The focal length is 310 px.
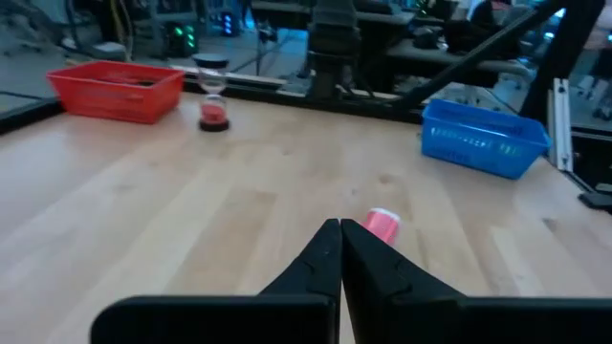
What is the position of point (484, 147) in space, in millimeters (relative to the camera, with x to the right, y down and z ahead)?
(228, -37, 399)

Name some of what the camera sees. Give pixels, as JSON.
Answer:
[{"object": "red roll", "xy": [382, 225]}]

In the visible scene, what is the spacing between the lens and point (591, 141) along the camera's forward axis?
510 mm

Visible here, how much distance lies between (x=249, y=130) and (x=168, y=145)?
114 millimetres

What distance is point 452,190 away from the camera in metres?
0.36

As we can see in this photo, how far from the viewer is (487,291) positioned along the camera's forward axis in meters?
0.24

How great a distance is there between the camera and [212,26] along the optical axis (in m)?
4.49

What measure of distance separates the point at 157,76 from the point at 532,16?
1.881 feet

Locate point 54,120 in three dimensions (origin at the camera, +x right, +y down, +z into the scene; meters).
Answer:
(-0.351, -0.076, 0.425)

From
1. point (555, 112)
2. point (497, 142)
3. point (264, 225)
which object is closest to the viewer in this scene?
point (264, 225)

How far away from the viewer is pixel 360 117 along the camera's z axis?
554 millimetres

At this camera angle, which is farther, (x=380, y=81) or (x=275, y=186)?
(x=380, y=81)

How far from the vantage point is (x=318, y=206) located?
1.025 feet

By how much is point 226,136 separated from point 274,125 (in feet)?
0.28

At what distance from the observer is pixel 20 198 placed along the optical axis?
0.28 metres

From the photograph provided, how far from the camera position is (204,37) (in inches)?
177.44

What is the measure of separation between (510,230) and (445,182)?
0.300ft

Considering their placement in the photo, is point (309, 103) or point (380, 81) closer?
point (309, 103)
